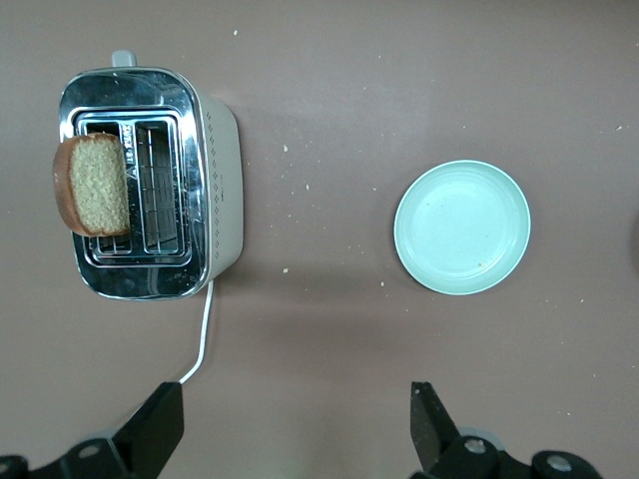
How far should you strafe to line up with the bread slice?
A) left 9 in B) right 9 in
A
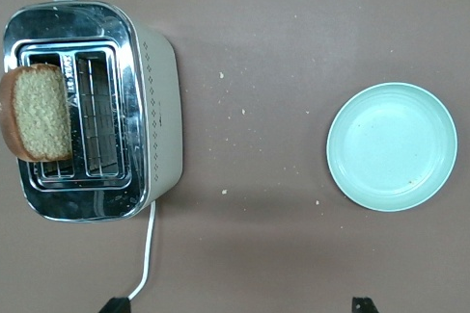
How far should you strafe to line up with the bread slice?
A) left 9 in B) right 9 in
A
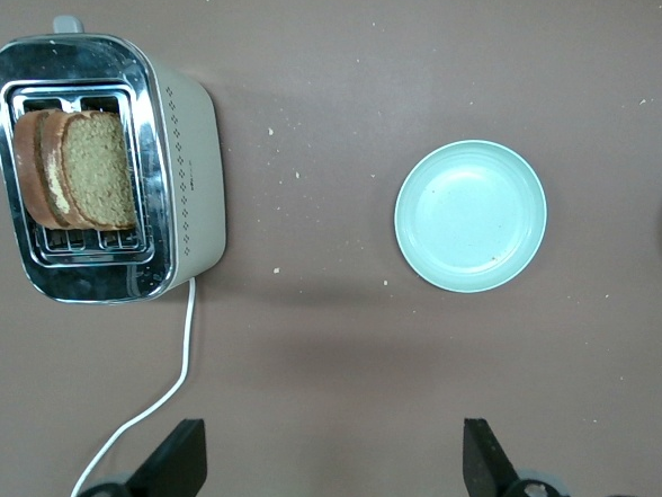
How far should you strafe to line up with the bread slice at (x=83, y=144)?
A) right 9 in B) left 9 in
B
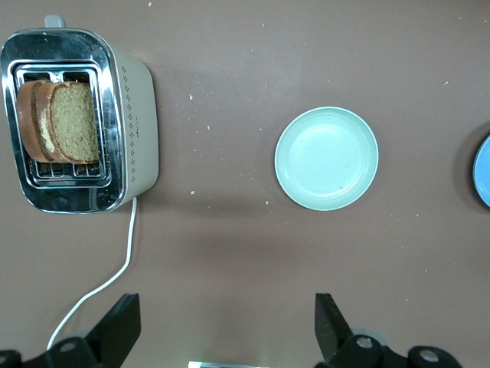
How far should you strafe to line up with the bread slice at (x=63, y=103)?
A) right 9 in B) left 9 in
B
